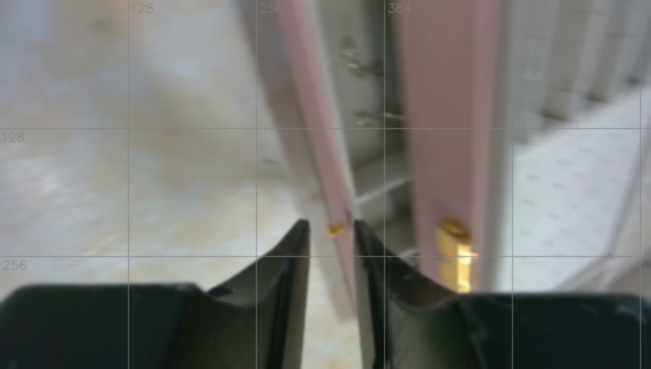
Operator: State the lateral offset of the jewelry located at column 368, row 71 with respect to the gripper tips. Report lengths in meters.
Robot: right: 0.017 m
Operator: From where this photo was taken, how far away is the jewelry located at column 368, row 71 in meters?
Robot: 0.152 m
